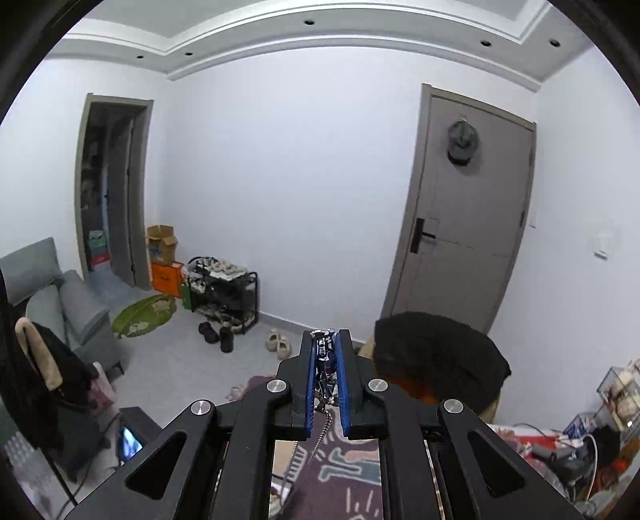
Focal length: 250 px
<question>Point 381,173: less than 400 cm from camera?</question>
<answer>Yes.</answer>
<question>farther from camera: point 252,344 or point 531,232?</question>
<answer>point 252,344</answer>
<question>Is point 315,259 at a shallower depth than point 456,201?</question>
<answer>No.</answer>
<question>How far is point 251,105 from me, looking through this camera (cm)?</question>
<answer>151</answer>
<question>Compute the depth of point 409,318 in camera coordinates. I need it in cm.</question>
<answer>76</answer>
<question>Give me the direct distance from point 315,259 to point 456,201. I need it in cm.</question>
<answer>107</answer>
